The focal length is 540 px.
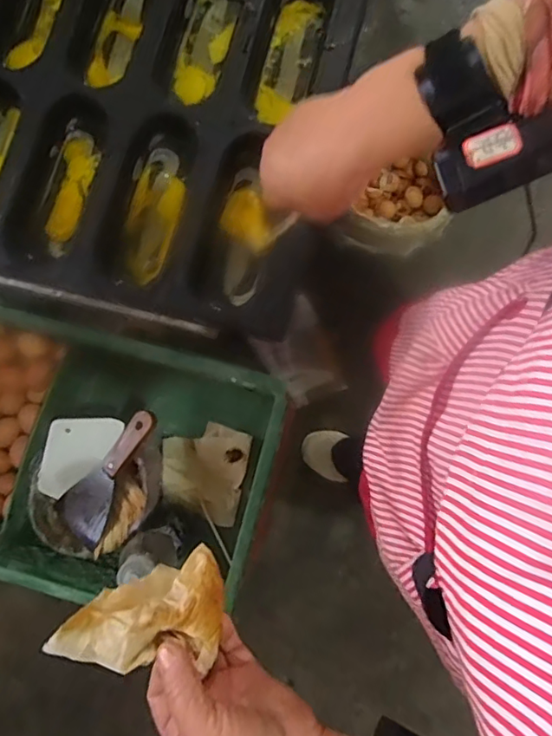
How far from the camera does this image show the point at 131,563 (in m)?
0.67

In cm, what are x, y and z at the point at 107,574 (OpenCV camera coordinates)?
(-23.1, 27.8, 79.7)

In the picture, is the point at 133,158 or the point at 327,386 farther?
the point at 327,386

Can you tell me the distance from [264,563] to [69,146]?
3.121 feet

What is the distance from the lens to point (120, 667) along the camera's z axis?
0.39 m

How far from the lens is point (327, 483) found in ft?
4.13

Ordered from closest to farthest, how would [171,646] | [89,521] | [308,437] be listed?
1. [171,646]
2. [89,521]
3. [308,437]

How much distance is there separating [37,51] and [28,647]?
123.2 centimetres

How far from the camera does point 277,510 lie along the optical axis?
1.24 m

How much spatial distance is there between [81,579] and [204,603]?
439 mm

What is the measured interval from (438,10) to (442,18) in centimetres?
2.3

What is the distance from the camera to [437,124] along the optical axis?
301 millimetres

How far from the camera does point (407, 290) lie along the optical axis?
3.970 feet

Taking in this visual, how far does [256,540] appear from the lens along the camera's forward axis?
4.021 ft

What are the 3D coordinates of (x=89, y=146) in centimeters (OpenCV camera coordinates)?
(-19.8, -24.0, 56.3)

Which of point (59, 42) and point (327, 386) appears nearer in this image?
point (59, 42)

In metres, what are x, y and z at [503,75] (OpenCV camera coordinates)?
(0.124, -0.160, 0.276)

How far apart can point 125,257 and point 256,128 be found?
184mm

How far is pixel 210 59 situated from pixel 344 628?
1.13 m

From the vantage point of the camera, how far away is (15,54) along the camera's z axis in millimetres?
569

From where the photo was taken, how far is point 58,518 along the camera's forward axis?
2.701 ft

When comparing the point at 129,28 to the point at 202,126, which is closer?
the point at 202,126

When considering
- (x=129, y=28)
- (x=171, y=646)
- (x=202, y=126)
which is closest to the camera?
(x=171, y=646)
